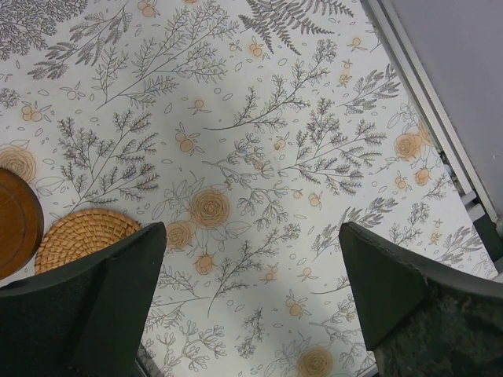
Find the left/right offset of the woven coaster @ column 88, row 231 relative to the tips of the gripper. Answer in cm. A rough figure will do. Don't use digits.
Left fifteen centimetres
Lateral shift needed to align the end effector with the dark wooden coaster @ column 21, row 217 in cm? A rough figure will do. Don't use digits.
Left twenty-one centimetres
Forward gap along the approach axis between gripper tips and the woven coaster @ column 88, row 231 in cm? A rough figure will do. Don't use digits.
Seven centimetres
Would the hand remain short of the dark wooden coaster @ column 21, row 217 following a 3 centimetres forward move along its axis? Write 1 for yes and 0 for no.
1
